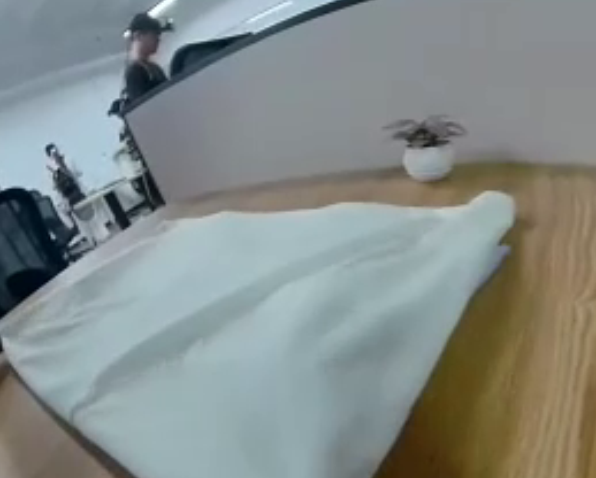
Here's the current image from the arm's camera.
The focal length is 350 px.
Checking: how far is the surface at (210, 274) from my camera right now? No need to be exact.
29 centimeters
How much farther from the camera is the surface at (42, 274) than the surface at (380, 281)? No need to be exact.
80 centimeters
What distance separates the surface at (263, 286) from the camera? No need to be exact.
23 centimeters
What's nearer the camera in this picture, the surface at (304, 235) or the surface at (357, 93)?
the surface at (304, 235)
